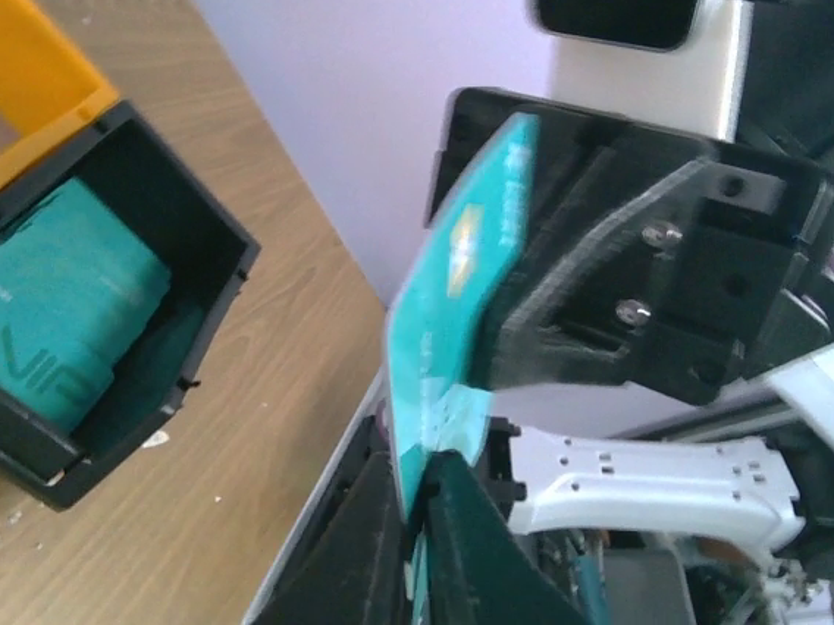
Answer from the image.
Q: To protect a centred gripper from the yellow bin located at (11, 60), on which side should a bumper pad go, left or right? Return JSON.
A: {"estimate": "left"}
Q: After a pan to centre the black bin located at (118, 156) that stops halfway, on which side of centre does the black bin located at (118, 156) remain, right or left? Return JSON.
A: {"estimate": "left"}
